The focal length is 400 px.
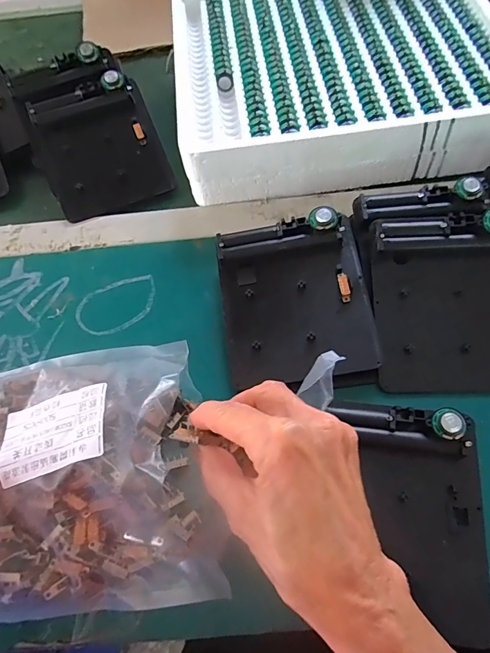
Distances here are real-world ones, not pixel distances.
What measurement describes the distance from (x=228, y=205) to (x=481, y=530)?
12.90 inches

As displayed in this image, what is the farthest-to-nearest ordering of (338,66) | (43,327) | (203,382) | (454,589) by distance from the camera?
(338,66)
(43,327)
(203,382)
(454,589)

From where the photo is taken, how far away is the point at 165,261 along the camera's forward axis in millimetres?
358

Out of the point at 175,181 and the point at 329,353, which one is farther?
the point at 175,181

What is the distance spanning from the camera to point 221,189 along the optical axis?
0.371m

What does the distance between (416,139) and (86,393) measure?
33.4cm

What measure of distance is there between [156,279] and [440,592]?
300 millimetres

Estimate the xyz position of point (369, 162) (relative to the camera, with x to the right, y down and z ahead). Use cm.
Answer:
(11.4, -14.8, 36.3)

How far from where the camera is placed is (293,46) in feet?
1.363

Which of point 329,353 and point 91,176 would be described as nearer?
point 329,353

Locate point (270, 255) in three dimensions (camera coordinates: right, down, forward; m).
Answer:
(0.020, -0.055, 0.316)

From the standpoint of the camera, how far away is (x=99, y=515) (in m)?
0.243

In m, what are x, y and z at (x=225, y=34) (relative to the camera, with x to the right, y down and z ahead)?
(-0.020, -0.306, 0.437)

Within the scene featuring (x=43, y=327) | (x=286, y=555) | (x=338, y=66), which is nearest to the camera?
(x=286, y=555)

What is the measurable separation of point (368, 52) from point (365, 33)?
0.110ft

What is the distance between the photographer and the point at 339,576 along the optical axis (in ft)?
0.501

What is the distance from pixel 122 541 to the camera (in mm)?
241

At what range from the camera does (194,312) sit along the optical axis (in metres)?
0.323

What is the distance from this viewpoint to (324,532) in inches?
6.22

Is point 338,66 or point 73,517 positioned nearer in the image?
point 73,517

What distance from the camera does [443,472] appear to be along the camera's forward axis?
24.3 cm

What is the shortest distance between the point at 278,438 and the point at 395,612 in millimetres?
89

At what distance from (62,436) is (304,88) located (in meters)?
0.360
